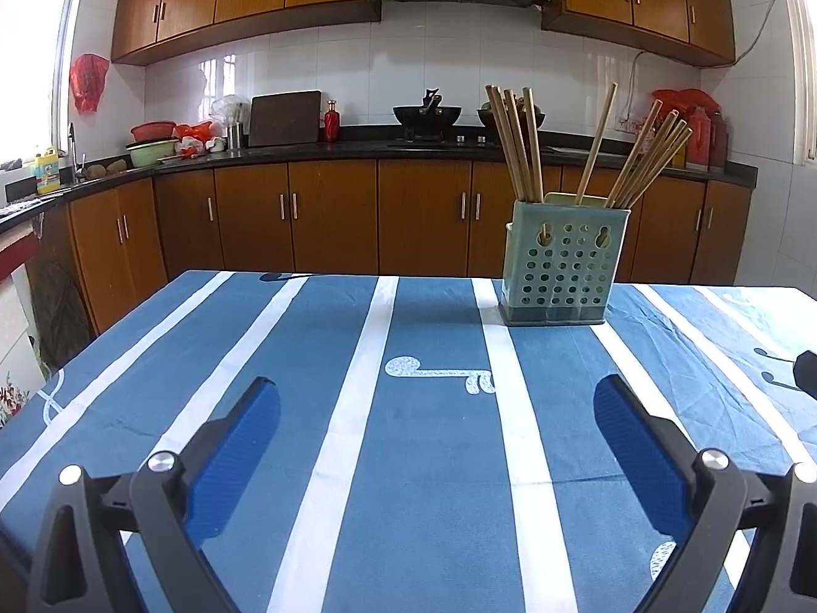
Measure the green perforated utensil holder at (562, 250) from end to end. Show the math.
Real size ≈ 16.0 cm
Opposite edges: (558, 324), (571, 194)
Apparent size = √((571 − 558)² + (324 − 194)²) = 131 px
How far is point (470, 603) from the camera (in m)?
0.145
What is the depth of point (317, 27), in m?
1.769
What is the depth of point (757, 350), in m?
0.369
